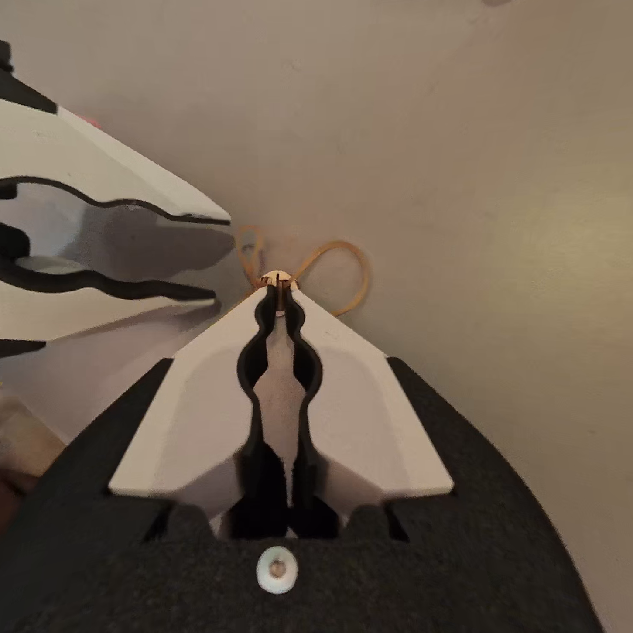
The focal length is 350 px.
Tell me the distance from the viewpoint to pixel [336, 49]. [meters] about 0.159 m
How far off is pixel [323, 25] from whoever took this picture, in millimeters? about 161 mm
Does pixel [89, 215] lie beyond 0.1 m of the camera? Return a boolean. true
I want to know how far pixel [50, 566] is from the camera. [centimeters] about 4.8 cm
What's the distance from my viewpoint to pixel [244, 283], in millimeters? about 166 mm
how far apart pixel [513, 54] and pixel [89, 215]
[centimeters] about 21.3 cm
